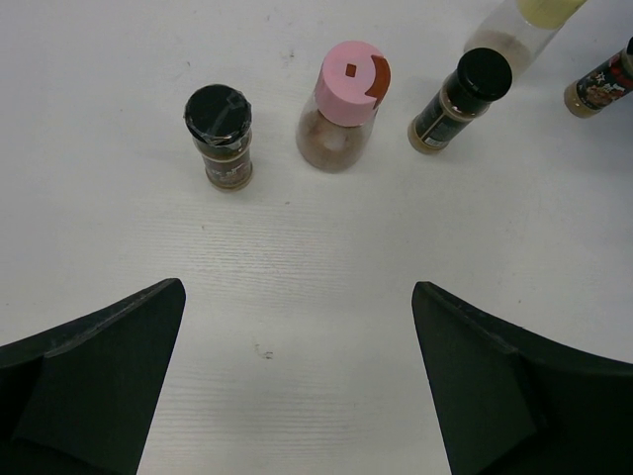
**Question:** need width of the pink-lidded jar seen at (334, 128)
A. 4.6 centimeters
B. 8.7 centimeters
**Answer:** A

**Question:** Please tell me whether the pink-lidded jar seen at (334, 128) or the tiny dark-capped jar seen at (219, 118) is farther from the camera.
A. the tiny dark-capped jar
B. the pink-lidded jar
**Answer:** B

